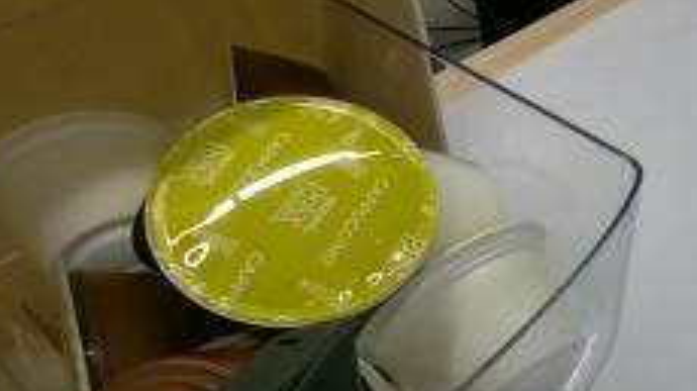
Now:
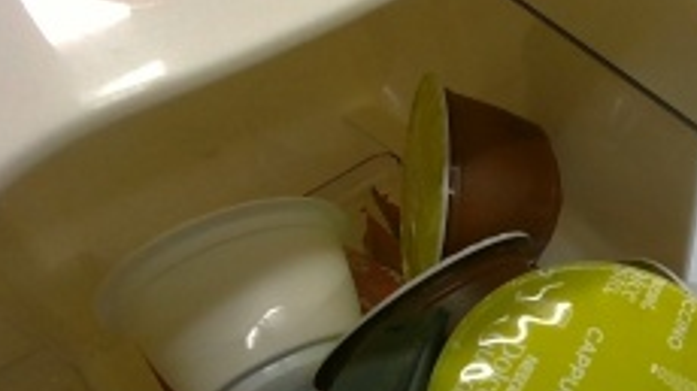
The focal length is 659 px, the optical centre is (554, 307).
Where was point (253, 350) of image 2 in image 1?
[85, 222]
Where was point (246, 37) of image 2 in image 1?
out of view
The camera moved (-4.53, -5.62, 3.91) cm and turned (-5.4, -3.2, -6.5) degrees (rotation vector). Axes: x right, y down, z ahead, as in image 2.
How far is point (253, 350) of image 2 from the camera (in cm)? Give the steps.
In image 1: (85, 222)
Lens distortion: small
With the camera's turn undone = (85, 222) rotated by (5.4, 3.2, 6.5) degrees = (145, 112)
Parallax in y = 112 - 350 = -238 px
Pixels from centre = 112 - 307 = -195 px
Depth = (focal length × move down - pixels from centre × move ahead) / parallax = (659 × (-5.62) - (-195) × 3.91) / (-238) = (-3703.58 - (-762.45)) / (-238) = -2941.13 / (-238) = 12.4 cm
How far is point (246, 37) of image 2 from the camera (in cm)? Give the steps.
In image 1: out of view, so can't triangulate
Depth by eye ≈ 6.1 cm
